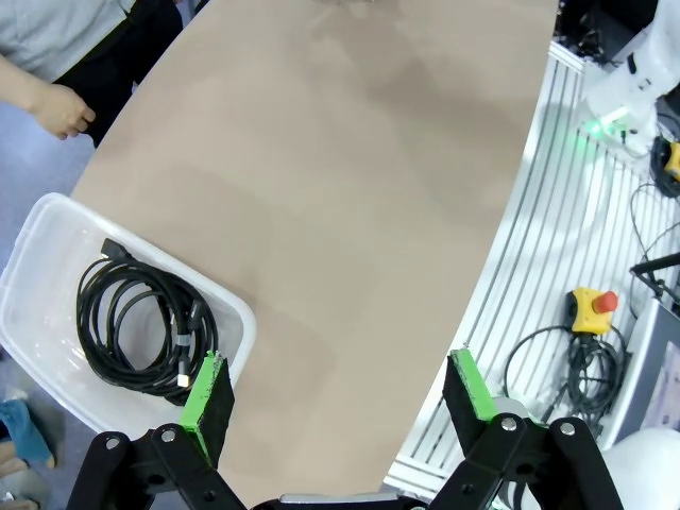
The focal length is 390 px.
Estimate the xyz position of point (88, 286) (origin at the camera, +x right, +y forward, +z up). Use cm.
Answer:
(-31.3, 41.3, -2.9)

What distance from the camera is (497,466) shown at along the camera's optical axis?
0.078 metres

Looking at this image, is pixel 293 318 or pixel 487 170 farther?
pixel 487 170

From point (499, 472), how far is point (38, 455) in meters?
1.818

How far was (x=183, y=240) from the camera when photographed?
489mm

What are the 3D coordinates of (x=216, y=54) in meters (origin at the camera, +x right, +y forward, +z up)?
(-0.197, 0.535, 0.334)

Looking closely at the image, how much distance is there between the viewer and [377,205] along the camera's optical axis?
0.509 metres

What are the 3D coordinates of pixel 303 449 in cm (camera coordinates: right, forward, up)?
(-4.6, 45.4, -23.9)

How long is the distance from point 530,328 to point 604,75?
0.671 m

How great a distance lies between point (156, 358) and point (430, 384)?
0.349 meters

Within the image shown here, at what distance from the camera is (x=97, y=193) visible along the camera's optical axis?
49.1 cm

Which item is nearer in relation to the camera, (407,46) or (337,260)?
(337,260)

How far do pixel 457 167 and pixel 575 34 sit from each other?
1.937 m

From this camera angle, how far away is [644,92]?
560mm

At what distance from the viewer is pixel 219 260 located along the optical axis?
0.487 metres

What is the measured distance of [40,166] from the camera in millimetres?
1401

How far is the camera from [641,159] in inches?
27.72

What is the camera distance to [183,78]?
1.727ft

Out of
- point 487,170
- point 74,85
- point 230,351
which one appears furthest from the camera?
point 74,85

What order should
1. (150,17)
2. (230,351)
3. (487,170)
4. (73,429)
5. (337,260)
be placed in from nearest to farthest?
(230,351) → (337,260) → (487,170) → (150,17) → (73,429)

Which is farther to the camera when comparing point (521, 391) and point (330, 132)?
point (521, 391)

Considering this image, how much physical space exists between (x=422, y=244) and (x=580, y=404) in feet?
1.504

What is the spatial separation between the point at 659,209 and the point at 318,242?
845 mm
